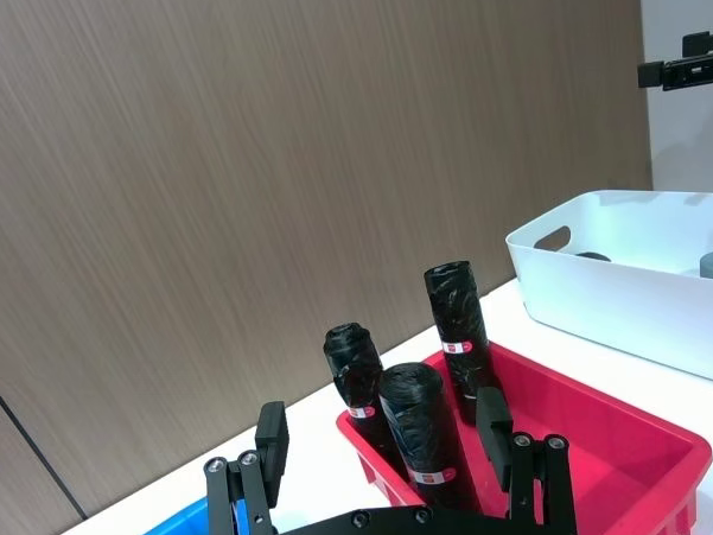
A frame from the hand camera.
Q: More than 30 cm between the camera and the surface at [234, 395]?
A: yes
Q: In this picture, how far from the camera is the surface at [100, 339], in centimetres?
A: 48.7
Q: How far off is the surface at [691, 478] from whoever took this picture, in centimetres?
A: 28.1
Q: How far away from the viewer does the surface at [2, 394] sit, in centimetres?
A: 45.7
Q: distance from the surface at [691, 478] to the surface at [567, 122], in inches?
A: 22.5
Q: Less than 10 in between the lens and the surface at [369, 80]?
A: no
